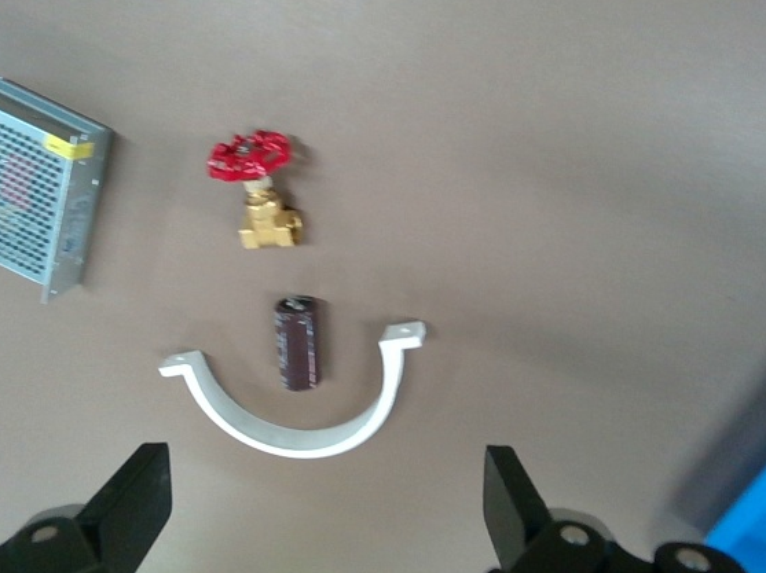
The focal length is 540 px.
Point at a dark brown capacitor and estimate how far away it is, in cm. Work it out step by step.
Position in the image: (296, 311)
Endpoints: (296, 296), (298, 389)
Span in pixels = sqrt((298 - 296)^2 + (389 - 296)^2) = 93 px
True span ≈ 6.7 cm
Depth = focal length * true span / span in pixels = 540 * 6.7 / 93 = 38.9 cm
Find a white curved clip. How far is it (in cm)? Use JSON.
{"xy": [283, 441], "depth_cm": 41.1}
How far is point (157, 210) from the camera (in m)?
0.379
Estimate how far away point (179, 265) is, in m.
0.392
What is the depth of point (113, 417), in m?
0.458
